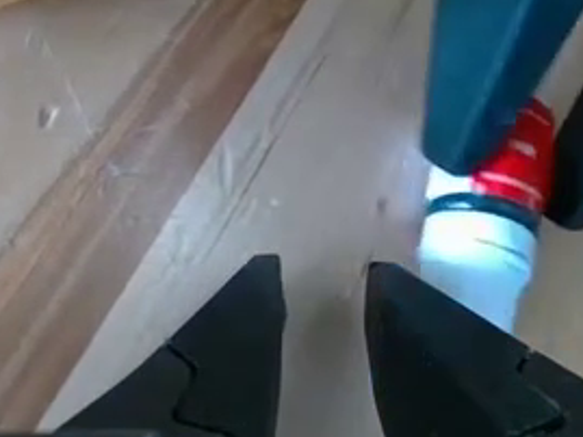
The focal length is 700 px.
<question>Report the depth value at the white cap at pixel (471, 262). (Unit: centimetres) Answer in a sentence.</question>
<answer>The white cap at pixel (471, 262) has a depth from the camera of 10.8 cm.</answer>
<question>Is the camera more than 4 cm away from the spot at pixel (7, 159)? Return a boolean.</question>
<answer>true</answer>
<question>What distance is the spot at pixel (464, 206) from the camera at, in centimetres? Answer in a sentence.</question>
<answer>In camera coordinates, the spot at pixel (464, 206) has a depth of 11.0 cm.</answer>
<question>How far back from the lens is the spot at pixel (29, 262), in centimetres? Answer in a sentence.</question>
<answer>The depth at the spot at pixel (29, 262) is 9.8 cm.</answer>
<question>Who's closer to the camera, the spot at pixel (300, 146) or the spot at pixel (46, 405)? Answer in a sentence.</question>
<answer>Of the spot at pixel (46, 405) and the spot at pixel (300, 146), the one nearer the lens is the spot at pixel (46, 405).</answer>
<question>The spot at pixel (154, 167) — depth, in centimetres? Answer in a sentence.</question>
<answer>From the viewpoint of this photo, the spot at pixel (154, 167) is 10.8 cm away.</answer>
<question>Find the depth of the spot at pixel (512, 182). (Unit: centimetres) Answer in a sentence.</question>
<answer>The depth of the spot at pixel (512, 182) is 11.0 cm.</answer>
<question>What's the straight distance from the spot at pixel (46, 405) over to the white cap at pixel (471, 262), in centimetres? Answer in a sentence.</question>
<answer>The distance separating the spot at pixel (46, 405) and the white cap at pixel (471, 262) is roughly 6.4 cm.</answer>
